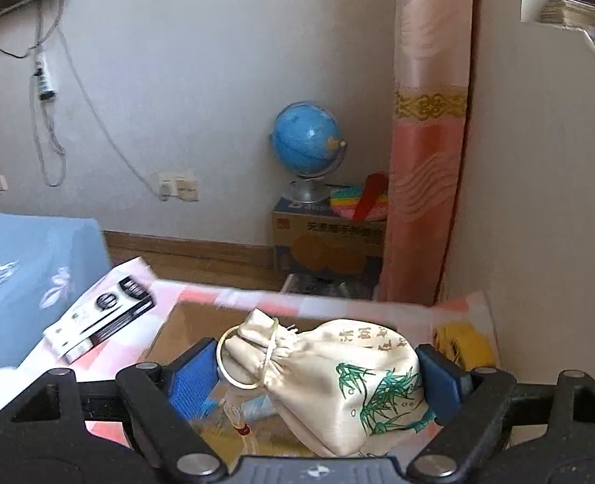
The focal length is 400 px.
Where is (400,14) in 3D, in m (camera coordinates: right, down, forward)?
(0.186, -0.430, 0.654)

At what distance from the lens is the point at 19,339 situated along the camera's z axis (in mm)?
709

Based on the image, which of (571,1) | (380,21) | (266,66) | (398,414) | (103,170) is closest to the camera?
(398,414)

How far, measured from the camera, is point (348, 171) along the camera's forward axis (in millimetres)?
1263

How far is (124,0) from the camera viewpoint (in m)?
1.094

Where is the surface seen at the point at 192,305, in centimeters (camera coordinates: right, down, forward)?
(-11.3, 6.7, 41.6)

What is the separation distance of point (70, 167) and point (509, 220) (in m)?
1.638

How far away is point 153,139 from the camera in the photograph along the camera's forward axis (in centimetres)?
135.5

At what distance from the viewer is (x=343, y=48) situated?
3.504 feet

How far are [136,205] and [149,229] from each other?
0.374ft

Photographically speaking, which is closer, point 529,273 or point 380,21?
point 529,273

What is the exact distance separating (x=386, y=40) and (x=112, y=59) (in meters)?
0.927

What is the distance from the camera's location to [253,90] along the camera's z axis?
46.97 inches

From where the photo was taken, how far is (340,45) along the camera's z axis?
106.6 cm

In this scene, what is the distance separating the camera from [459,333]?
16.09 inches

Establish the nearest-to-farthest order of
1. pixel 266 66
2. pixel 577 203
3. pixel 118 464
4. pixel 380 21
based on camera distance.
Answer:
pixel 118 464 < pixel 577 203 < pixel 380 21 < pixel 266 66

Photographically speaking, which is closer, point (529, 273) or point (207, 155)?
point (529, 273)

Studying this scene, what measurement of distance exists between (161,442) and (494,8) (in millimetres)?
700

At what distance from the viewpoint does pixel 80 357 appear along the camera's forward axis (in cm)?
44.0

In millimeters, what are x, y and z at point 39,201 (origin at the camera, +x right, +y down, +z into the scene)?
(-1241, -200, 1640)

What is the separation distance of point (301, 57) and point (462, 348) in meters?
0.993

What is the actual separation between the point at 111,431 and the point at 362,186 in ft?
3.360
